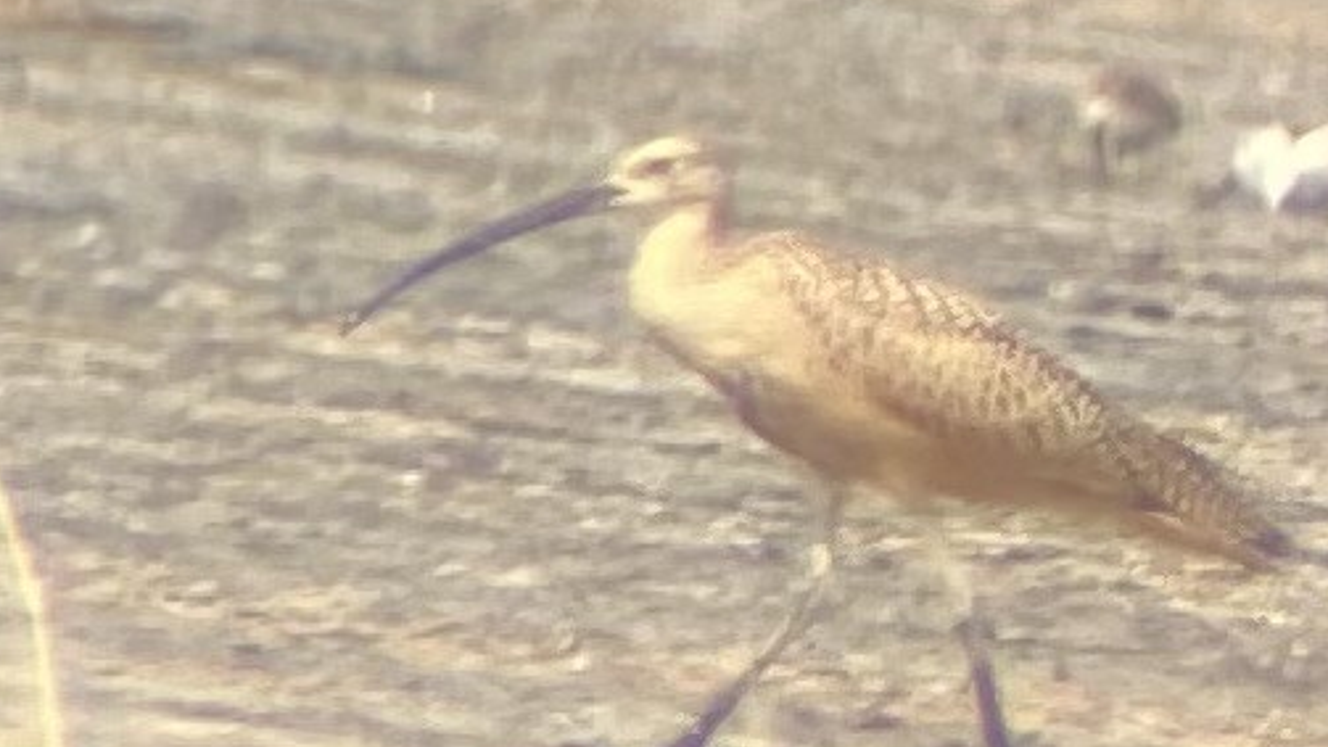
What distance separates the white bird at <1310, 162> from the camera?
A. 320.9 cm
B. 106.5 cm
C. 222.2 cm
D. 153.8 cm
C
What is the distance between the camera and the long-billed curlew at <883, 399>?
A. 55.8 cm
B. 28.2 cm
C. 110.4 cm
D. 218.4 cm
D
